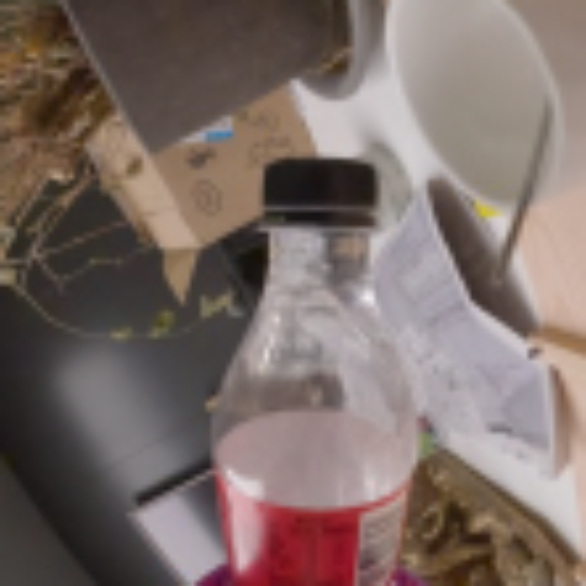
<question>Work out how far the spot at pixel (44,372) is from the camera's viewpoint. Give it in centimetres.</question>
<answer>228.4 centimetres</answer>
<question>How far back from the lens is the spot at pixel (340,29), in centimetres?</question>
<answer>31.4 centimetres</answer>
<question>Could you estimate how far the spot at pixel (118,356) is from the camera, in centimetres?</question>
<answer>232.7 centimetres</answer>
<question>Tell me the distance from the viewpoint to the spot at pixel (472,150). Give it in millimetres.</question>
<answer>172 millimetres</answer>
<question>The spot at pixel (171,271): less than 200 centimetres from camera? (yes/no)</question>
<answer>yes</answer>
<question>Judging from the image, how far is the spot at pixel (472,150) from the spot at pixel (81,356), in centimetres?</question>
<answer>248.3 centimetres</answer>
